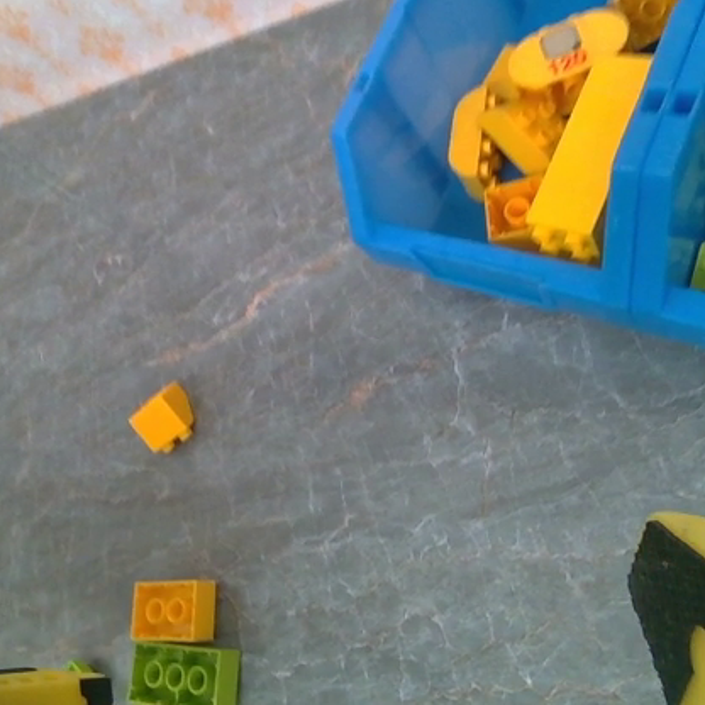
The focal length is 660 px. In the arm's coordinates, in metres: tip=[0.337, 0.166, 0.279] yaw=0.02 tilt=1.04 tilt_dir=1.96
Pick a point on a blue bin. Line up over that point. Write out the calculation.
Blue bin: at (404, 229)
Going straight down, the gripper lands at: (616, 605)
Error right in the image ≈ -0.063 m
Error up in the image ≈ 0.187 m
Image right, in the arm's axes = (cos(yaw), sin(yaw)) = (cos(0.02), sin(0.02)) = (1.000, 0.020)
Image up, in the arm's axes = (-sin(yaw), cos(yaw)) = (-0.020, 1.000)
Move = error right × image right + error up × image up = -0.063 × (1.000, 0.020) + 0.187 × (-0.020, 1.000) = (-0.067, 0.186) m
New position = tip + move = (0.337, 0.166) + (-0.067, 0.186) = (0.270, 0.352) m
Length of the move = √((-0.067)² + 0.186²) = 0.198 m
Lined up before the move (within 0.02 m)? 0.198 ≥ 0.02, so no
